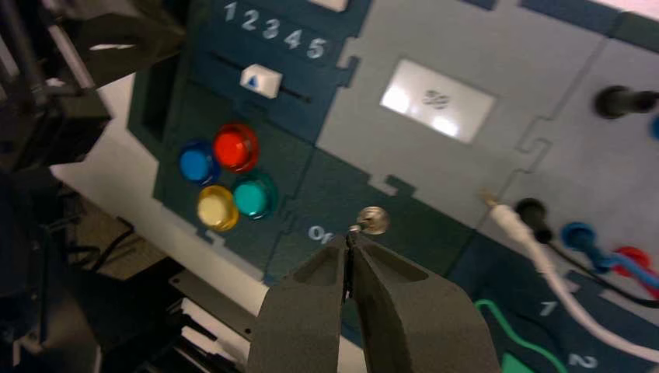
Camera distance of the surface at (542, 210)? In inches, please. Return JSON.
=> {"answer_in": 6.1}
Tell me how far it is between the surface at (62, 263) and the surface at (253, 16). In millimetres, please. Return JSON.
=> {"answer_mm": 294}
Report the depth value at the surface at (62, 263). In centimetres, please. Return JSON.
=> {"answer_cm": 31.0}
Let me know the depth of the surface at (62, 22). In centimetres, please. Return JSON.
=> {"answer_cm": 14.2}
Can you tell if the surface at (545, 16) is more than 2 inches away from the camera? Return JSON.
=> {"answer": true}
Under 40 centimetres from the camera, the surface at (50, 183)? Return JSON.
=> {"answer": true}
